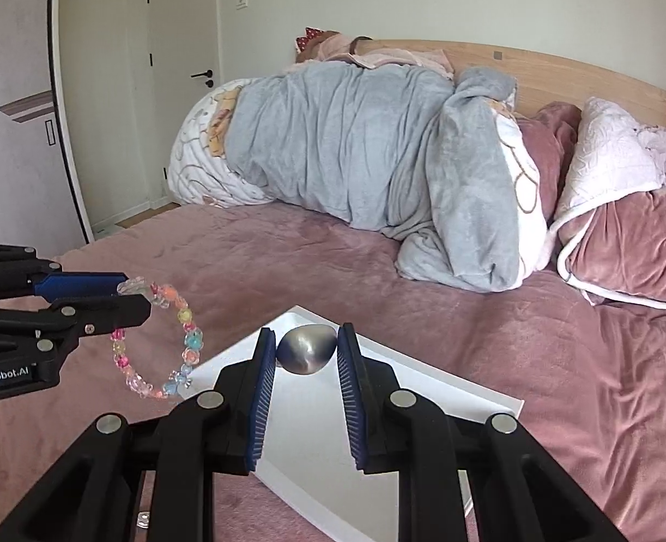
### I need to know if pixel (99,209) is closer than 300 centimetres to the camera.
yes

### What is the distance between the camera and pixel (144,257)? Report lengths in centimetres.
68.8 centimetres

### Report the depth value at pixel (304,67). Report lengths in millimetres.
844 millimetres

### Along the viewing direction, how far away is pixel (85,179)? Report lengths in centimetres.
187.0 centimetres

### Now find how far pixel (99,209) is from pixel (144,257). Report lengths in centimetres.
195.4 centimetres

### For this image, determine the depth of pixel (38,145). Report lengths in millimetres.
1140 millimetres

